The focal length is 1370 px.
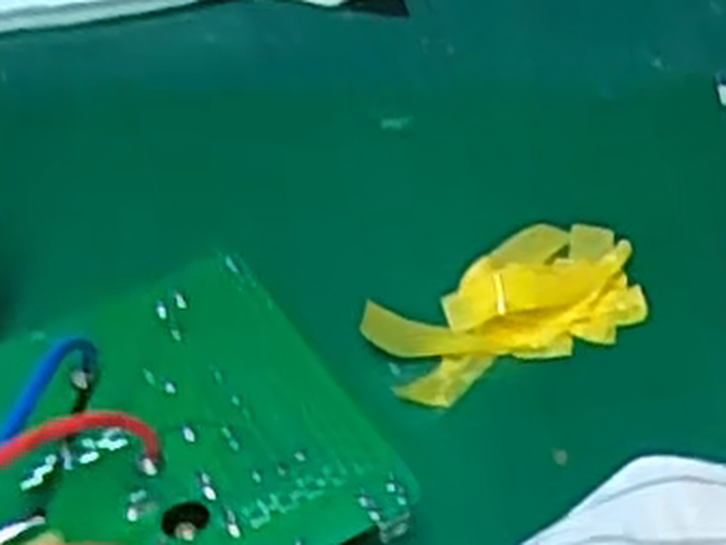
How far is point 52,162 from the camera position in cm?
57.8

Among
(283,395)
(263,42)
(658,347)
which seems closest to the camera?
(283,395)

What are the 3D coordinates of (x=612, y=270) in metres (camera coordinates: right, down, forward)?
(0.087, -0.001, 0.469)

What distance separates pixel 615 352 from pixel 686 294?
3.8cm

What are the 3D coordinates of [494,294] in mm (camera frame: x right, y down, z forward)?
(43, 7, 448)

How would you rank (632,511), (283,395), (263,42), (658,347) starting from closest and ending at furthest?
(632,511), (283,395), (658,347), (263,42)

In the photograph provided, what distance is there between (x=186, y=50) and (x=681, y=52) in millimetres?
209

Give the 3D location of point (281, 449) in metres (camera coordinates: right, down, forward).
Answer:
(-0.021, 0.046, 0.356)

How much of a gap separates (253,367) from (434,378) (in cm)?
8.9

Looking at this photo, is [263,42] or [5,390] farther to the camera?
[263,42]

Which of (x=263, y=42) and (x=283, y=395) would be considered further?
(x=263, y=42)

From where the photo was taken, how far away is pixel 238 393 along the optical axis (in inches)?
14.60

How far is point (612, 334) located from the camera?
1.484 ft

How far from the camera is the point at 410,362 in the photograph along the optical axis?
0.450 meters

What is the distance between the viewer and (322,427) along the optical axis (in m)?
0.359

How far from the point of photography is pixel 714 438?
0.422m

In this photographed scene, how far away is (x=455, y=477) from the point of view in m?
0.413

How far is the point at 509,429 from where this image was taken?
427 millimetres

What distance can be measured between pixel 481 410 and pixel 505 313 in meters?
0.034

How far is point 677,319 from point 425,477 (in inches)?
4.26

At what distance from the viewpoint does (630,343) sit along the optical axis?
0.450 metres
